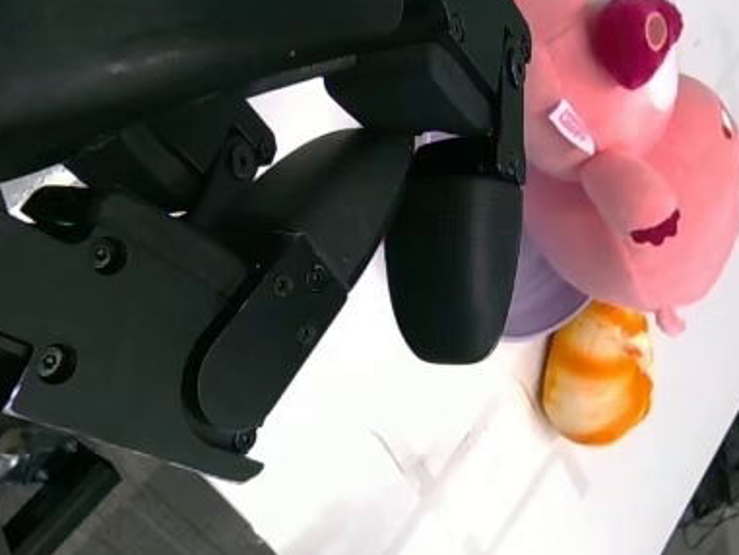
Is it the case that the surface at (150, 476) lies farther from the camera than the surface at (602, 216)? yes
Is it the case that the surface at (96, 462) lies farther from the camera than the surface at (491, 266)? yes
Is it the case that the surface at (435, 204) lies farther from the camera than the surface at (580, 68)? no
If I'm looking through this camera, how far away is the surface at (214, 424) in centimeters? 9.5 cm
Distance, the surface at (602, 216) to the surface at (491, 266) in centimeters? 18.0 cm
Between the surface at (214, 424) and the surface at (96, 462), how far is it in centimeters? 103.1 cm
